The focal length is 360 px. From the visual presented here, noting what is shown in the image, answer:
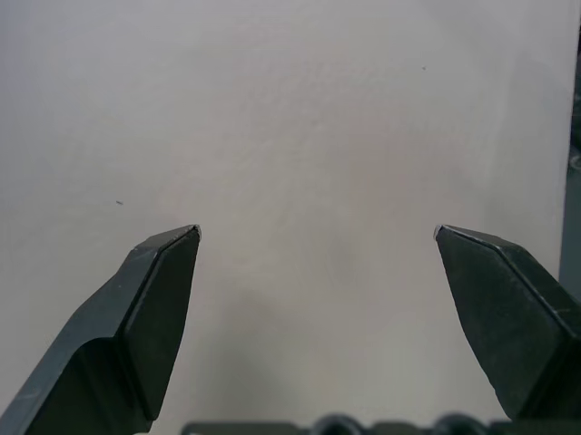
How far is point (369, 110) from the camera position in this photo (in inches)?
7.17

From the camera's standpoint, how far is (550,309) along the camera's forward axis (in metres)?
0.063

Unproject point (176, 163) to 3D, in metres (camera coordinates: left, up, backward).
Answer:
(0.042, 0.020, -0.132)

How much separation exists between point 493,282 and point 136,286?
0.074 metres

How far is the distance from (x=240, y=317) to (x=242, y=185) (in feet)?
0.168

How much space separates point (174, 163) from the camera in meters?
0.131

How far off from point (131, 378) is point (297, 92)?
0.139m

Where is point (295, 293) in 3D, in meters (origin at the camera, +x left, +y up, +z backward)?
(-0.002, -0.027, -0.130)

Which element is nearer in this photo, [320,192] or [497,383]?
[497,383]

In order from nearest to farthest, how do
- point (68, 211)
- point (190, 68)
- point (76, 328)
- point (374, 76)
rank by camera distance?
1. point (76, 328)
2. point (68, 211)
3. point (190, 68)
4. point (374, 76)

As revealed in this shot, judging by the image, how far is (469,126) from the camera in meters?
0.211

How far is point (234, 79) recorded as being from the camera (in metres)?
0.155

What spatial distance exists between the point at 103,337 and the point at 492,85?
0.885 ft

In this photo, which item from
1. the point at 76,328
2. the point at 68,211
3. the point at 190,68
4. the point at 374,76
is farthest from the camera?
the point at 374,76

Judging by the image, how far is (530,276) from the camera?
0.228 feet

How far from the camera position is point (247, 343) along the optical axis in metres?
0.110

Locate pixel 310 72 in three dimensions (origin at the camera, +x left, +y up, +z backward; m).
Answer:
(-0.009, 0.071, -0.174)

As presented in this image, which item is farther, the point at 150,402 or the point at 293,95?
the point at 293,95

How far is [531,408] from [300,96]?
143mm

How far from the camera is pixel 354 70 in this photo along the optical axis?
0.620 ft

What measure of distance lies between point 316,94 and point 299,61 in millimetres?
20

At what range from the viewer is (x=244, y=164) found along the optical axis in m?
0.143

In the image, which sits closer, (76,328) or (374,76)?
(76,328)
